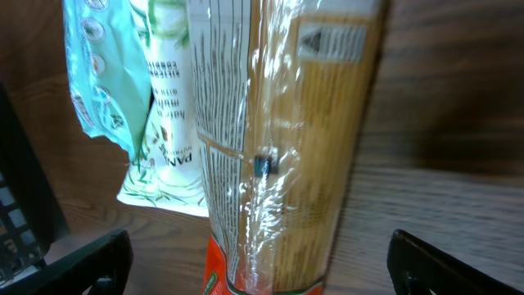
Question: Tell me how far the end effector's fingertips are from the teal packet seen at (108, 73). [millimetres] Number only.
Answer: 131

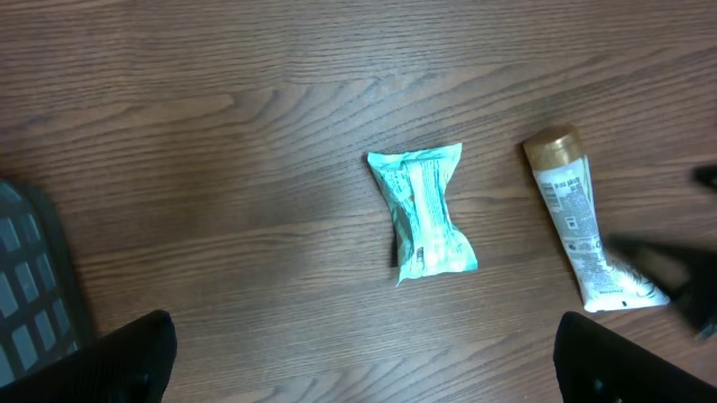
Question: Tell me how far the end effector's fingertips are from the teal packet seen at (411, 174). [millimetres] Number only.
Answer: 252

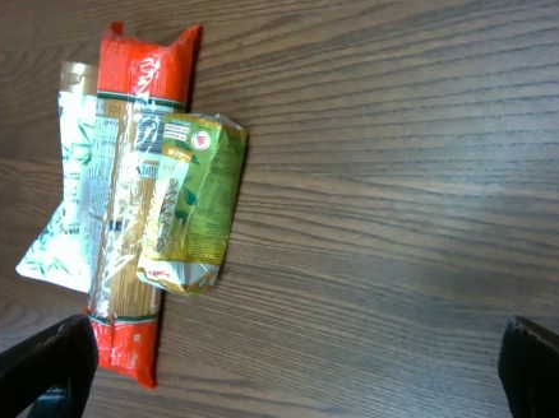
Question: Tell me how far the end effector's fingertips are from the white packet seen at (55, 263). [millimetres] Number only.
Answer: 372

